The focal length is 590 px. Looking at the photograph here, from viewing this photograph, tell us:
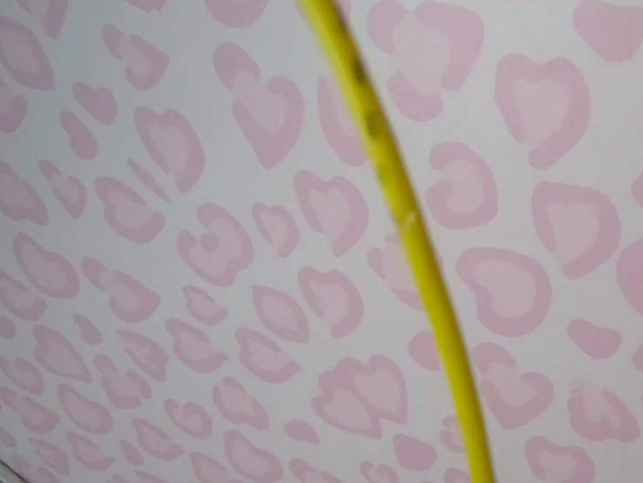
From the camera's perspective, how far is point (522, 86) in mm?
319

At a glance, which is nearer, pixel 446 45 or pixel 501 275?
pixel 446 45

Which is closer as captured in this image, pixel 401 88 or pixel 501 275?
pixel 401 88

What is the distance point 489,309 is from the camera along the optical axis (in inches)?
16.24

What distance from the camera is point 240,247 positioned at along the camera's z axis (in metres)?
0.525

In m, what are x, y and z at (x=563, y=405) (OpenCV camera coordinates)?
(0.181, 0.118, 0.415)

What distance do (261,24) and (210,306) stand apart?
0.868 feet

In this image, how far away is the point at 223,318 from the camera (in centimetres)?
58.6

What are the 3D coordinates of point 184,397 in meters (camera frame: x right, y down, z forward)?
(-0.127, 0.151, 0.685)

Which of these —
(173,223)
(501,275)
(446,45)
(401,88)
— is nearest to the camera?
(446,45)

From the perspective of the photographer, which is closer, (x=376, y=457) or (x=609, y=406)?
(x=609, y=406)

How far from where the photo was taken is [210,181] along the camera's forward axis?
0.506 metres

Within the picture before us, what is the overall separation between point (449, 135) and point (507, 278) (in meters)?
0.102

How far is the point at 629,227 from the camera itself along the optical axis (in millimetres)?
319

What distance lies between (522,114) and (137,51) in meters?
0.282

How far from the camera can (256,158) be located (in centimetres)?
46.7

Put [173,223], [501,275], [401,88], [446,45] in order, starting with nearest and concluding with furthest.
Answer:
[446,45], [401,88], [501,275], [173,223]

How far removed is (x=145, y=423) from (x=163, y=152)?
350 millimetres

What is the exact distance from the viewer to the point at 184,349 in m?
0.641

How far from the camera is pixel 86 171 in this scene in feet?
1.890

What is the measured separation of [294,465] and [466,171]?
396 millimetres

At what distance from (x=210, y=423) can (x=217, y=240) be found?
23.7cm

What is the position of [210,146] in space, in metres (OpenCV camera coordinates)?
(-0.073, -0.066, 0.487)
